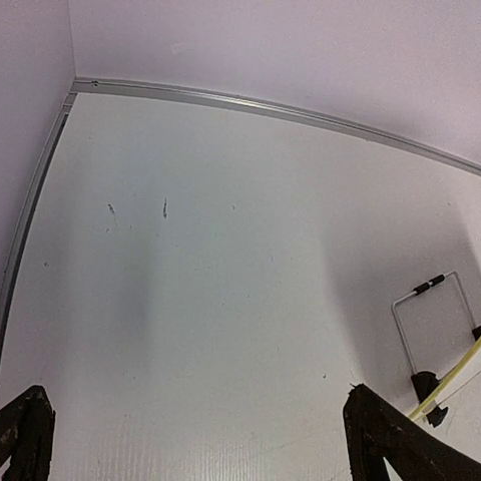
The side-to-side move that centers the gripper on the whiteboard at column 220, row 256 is 2.0 centimeters to the right.
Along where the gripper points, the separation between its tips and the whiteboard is 27.3 centimeters.
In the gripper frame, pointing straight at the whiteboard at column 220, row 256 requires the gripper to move down.
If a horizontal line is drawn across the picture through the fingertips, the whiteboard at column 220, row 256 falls above it.
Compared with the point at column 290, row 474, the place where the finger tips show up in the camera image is higher.
